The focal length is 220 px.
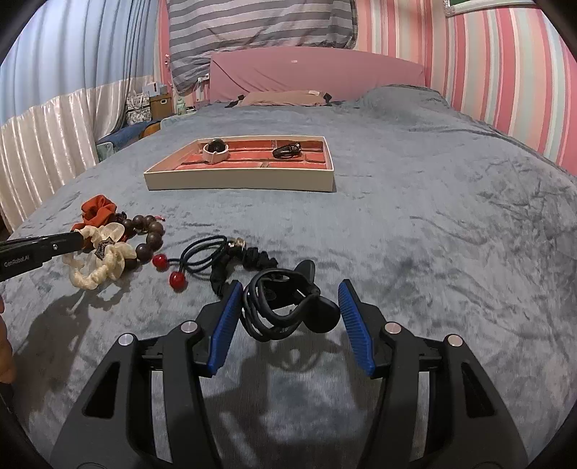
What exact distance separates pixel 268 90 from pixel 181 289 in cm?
197.9

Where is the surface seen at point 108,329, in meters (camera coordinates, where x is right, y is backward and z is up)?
(-0.157, -0.132, -0.088)

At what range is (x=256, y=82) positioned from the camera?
1.66m

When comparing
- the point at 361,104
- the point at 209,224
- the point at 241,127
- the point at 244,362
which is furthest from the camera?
the point at 361,104

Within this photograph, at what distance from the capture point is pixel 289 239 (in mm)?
242

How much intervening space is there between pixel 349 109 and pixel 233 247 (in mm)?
1498

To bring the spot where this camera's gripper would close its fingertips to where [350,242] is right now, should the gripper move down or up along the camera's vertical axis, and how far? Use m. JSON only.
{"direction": "up", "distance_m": 0.023}

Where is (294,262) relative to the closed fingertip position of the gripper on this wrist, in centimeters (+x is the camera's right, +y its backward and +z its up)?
(0.4, -8.5, 0.4)

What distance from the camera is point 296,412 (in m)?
0.10

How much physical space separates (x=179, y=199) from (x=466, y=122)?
902 mm

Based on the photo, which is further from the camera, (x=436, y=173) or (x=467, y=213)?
(x=436, y=173)

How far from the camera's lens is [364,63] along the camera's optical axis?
1.47m

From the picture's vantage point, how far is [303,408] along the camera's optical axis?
0.11 m

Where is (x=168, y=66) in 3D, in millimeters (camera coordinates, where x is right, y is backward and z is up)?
(-1257, -1619, 1717)

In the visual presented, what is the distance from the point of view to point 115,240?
0.609 feet

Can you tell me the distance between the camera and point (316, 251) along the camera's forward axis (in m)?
0.23

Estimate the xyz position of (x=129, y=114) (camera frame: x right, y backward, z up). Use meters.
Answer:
(-1.544, -1.538, 1.111)

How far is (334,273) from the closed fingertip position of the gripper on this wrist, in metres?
0.09

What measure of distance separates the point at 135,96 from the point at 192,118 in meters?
1.18

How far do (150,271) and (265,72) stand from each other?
6.605 feet

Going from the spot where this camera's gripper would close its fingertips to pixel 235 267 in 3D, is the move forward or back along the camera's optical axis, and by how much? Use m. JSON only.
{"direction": "forward", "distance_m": 0.077}

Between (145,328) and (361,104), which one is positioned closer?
(145,328)

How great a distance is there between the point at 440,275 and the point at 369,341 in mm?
182

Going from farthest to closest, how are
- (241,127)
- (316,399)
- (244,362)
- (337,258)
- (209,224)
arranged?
(241,127), (209,224), (337,258), (244,362), (316,399)

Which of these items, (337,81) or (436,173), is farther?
(337,81)

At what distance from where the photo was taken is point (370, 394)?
0.11 metres

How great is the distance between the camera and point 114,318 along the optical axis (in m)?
0.14
